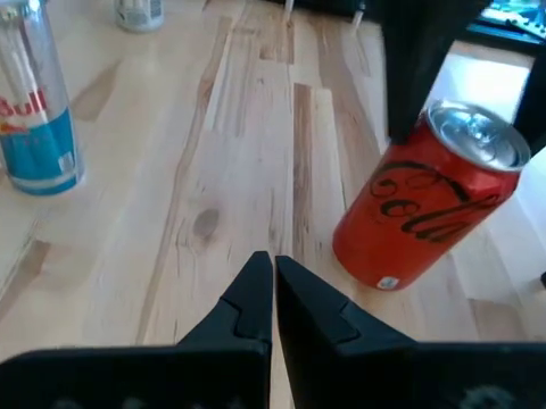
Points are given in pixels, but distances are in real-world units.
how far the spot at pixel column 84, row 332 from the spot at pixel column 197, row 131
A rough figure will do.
Around 0.20 m, point to point.

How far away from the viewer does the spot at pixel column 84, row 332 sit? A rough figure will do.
Approximately 0.21 m.

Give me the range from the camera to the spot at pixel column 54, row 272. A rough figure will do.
The depth is 0.22 m.

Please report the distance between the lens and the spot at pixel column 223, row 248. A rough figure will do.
The depth is 0.26 m.

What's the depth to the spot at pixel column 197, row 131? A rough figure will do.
It's about 0.34 m away.

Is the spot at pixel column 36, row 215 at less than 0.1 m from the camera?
No.

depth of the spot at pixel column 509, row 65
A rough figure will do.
Looks like 0.59 m.

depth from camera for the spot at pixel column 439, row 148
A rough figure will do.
Roughly 0.18 m from the viewpoint.

